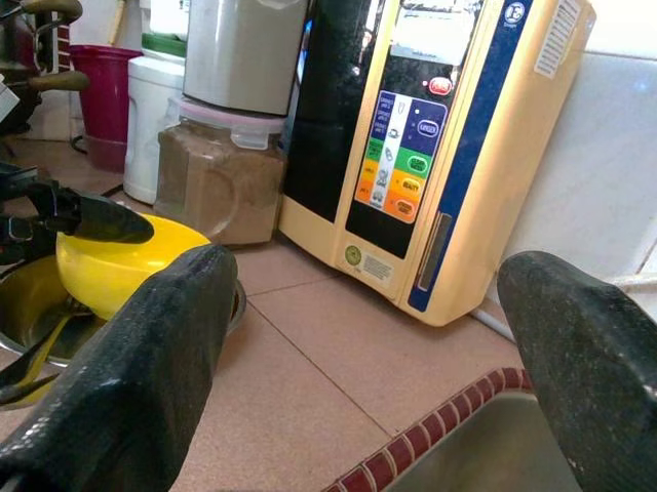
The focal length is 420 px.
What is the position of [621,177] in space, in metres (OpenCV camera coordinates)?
(0.277, -0.057, 0.382)

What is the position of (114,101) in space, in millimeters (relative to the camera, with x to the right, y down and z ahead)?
(-292, -189, 565)

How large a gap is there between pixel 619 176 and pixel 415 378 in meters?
0.27

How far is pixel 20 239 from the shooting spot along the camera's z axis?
0.760 feet

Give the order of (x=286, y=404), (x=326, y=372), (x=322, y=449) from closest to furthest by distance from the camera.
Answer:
1. (x=322, y=449)
2. (x=286, y=404)
3. (x=326, y=372)

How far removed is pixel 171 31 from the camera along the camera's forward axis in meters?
0.46

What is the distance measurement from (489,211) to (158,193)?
0.34 meters

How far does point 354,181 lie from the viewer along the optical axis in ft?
1.27

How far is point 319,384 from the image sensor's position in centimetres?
29.1

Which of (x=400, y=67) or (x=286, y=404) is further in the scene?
(x=400, y=67)

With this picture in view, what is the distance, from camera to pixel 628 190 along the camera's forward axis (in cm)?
37.9

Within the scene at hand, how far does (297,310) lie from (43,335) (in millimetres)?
189

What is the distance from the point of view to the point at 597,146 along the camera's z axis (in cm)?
39.3

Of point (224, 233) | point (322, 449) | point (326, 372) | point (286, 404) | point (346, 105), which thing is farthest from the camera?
point (224, 233)

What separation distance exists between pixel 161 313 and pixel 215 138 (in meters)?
0.35

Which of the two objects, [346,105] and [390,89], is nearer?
[390,89]

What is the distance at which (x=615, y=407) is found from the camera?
6.3 centimetres

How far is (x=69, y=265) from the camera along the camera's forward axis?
0.26 meters

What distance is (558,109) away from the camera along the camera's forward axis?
1.126ft

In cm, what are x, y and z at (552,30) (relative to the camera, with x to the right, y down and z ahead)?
(15.1, -13.9, 27.2)

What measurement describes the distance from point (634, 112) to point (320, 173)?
295 millimetres

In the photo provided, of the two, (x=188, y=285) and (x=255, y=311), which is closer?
(x=188, y=285)

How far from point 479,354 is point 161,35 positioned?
0.48 m
